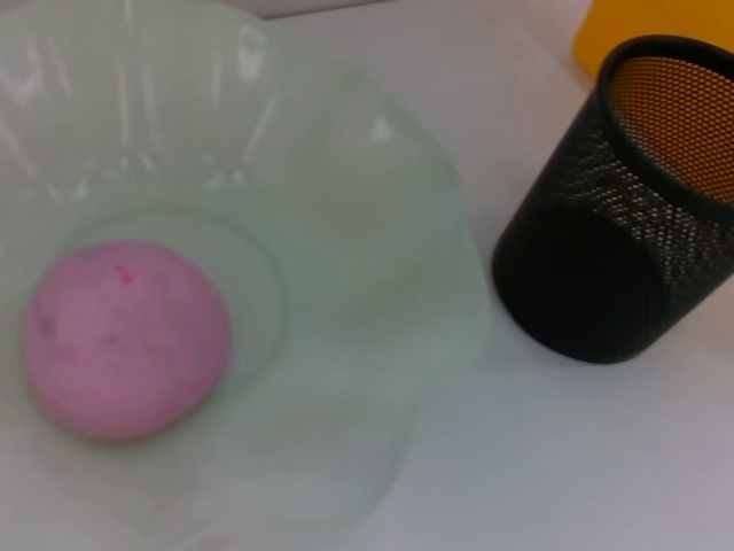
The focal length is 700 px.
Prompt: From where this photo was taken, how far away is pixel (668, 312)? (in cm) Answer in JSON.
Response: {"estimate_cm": 26.2}

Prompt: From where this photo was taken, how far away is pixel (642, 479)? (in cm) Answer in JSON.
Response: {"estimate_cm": 27.2}

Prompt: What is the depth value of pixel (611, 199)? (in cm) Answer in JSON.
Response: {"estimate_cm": 23.0}

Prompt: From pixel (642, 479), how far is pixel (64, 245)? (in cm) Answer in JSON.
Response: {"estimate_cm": 24.2}

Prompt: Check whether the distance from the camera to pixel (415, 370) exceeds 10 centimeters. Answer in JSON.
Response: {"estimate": true}

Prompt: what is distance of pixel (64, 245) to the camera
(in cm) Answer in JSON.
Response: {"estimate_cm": 27.6}

